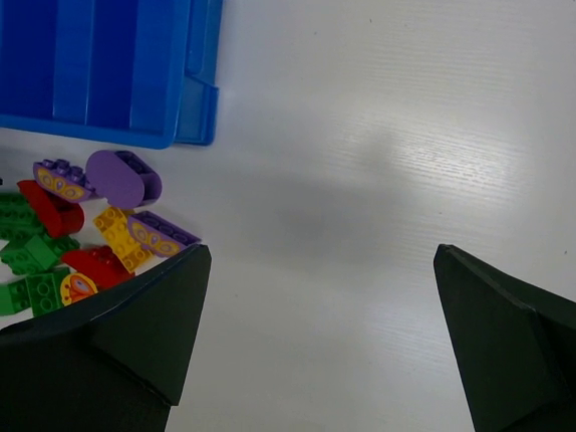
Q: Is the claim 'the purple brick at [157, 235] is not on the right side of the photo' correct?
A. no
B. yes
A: B.
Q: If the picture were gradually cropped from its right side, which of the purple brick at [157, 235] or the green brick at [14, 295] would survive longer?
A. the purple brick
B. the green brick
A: B.
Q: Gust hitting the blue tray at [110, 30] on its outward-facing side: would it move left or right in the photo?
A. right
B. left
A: A.
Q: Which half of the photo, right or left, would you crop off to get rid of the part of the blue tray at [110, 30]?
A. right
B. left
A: B.
